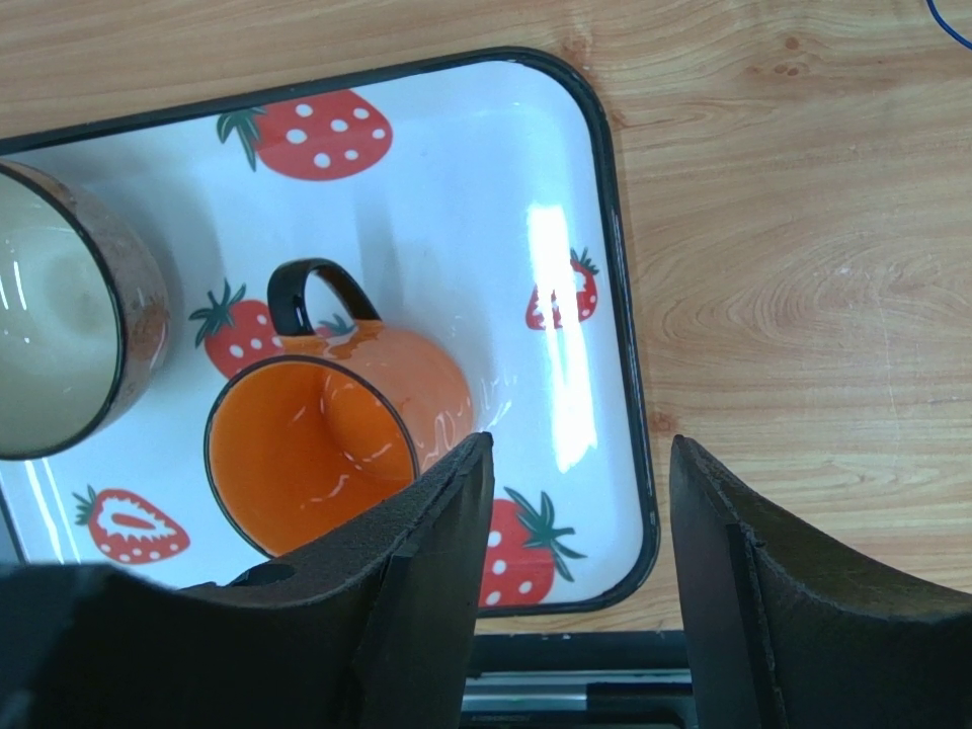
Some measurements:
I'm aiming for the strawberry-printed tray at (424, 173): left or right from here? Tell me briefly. Easy: left.
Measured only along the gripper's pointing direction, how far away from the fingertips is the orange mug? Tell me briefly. 11.1 cm in the pointing direction.
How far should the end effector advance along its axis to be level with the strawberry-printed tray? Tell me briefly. 18.2 cm ahead.
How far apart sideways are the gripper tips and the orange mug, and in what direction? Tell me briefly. Best guess: 12.0 cm left.
